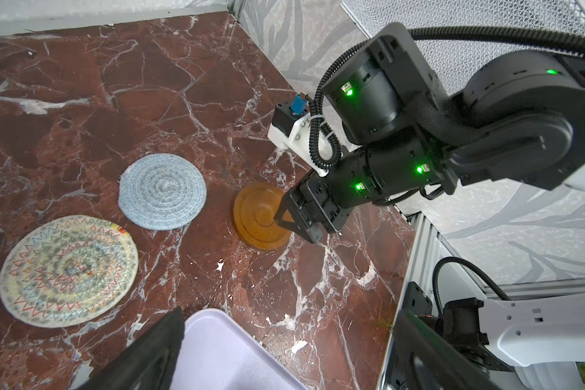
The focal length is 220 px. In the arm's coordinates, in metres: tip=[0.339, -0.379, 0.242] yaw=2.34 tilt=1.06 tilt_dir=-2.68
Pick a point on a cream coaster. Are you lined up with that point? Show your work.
Cream coaster: at (68, 270)
Going straight down, the gripper lands at: (197, 329)
Gap right in the image ≈ -0.137 m
Gap up in the image ≈ 0.051 m
Image right, in the arm's axes = (cos(yaw), sin(yaw)) = (cos(2.34), sin(2.34)) = (-0.696, 0.718)
Image up, in the arm's axes = (-sin(yaw), cos(yaw)) = (-0.718, -0.696)
Move = gap right × image right + gap up × image up = -0.137 × (-0.696, 0.718) + 0.051 × (-0.718, -0.696) = (0.059, -0.134) m
Goal = tip + move = (0.339, -0.379) + (0.059, -0.134) = (0.398, -0.513) m
Length of the move = √(0.059² + (-0.134)²) = 0.146 m
Lined up (within 0.02 m)? 0.146 ≥ 0.02, so no
